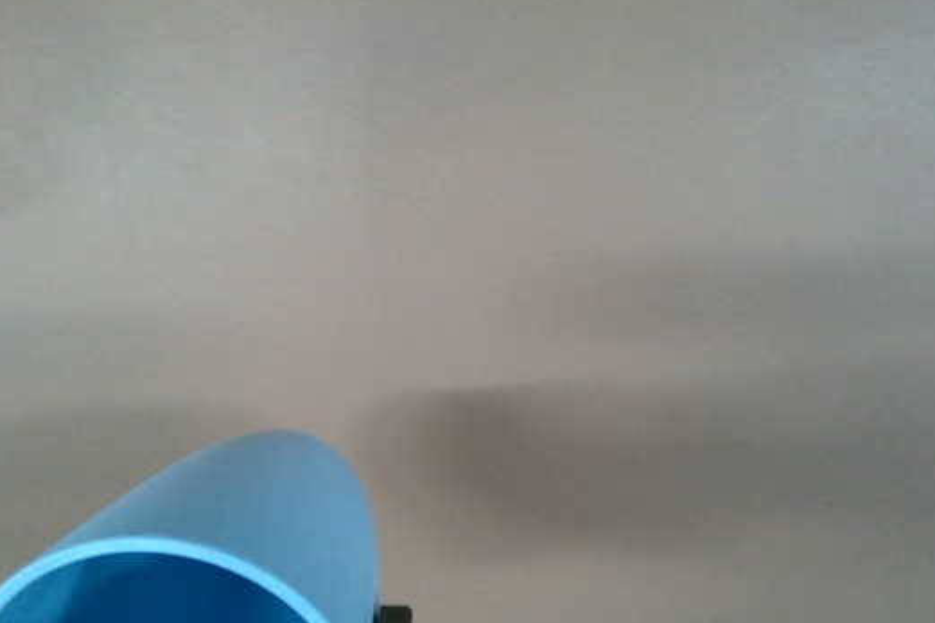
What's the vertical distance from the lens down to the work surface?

31.2 centimetres.

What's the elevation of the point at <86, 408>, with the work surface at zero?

0.0 centimetres.

